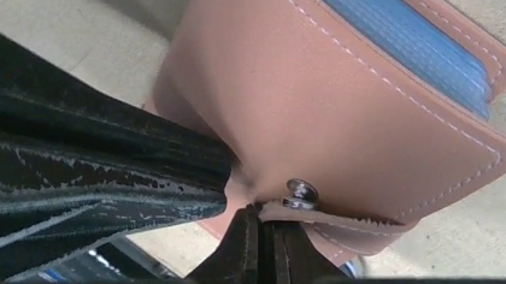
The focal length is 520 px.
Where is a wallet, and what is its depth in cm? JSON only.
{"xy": [328, 69], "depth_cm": 10.4}
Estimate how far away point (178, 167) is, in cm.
12.4
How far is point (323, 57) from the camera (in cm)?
10.3
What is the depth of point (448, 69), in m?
0.108
